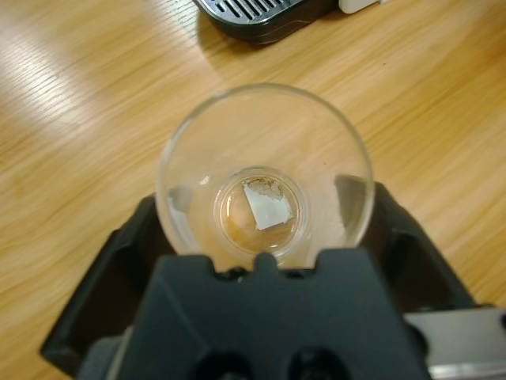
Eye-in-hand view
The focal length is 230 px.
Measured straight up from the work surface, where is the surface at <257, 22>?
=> Its height is 25 mm.
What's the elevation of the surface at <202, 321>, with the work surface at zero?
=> Its height is 106 mm.
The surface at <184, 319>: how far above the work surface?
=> Its height is 106 mm.
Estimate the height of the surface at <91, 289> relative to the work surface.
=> It's 85 mm up.
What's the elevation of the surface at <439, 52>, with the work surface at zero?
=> It's 0 mm up.
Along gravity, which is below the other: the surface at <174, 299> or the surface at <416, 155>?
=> The surface at <416, 155> is lower.
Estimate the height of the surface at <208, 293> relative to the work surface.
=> Its height is 103 mm.
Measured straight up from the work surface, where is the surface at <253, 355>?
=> It's 111 mm up.
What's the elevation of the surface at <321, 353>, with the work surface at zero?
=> It's 111 mm up.
